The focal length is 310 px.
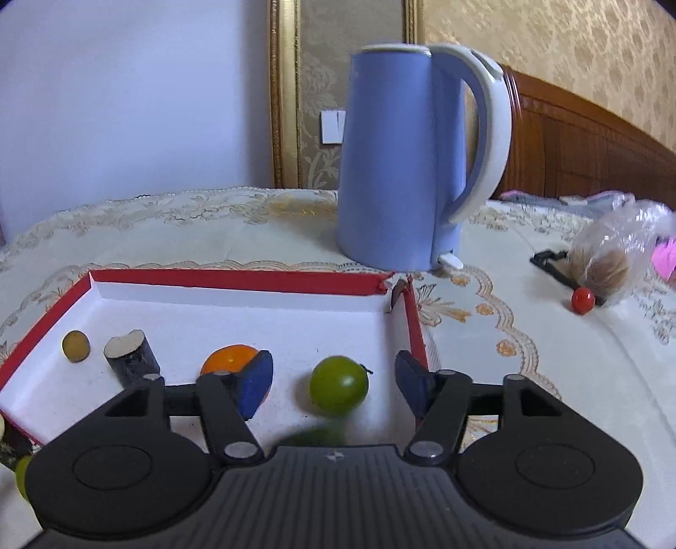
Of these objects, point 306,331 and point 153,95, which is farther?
point 153,95

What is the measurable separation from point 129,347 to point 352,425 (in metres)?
0.152

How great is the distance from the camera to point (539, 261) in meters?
0.338

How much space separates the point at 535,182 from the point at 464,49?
0.819m

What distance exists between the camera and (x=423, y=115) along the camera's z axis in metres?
0.247

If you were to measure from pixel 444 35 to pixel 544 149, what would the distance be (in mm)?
468

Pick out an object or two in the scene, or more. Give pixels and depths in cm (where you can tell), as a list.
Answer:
- plastic bag (621,258)
- blue kettle (418,161): 26.7 cm
- green fruit (338,383): 16.4 cm
- red tray (237,275): 25.6 cm
- red cherry tomato (583,300): 24.4 cm

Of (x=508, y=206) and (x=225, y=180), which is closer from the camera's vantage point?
(x=508, y=206)

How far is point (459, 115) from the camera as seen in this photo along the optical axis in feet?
0.809

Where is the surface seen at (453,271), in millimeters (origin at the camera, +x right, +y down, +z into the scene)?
(127, -11, 322)

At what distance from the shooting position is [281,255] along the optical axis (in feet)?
1.158

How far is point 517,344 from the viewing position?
22.3 centimetres

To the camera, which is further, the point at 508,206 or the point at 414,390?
the point at 508,206

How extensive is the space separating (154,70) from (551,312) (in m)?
1.047

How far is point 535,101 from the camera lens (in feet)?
2.376

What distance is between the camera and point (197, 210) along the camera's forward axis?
0.487m

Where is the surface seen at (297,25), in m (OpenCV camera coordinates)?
(-0.093, -0.641, 0.591)

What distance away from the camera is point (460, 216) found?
27.4 cm
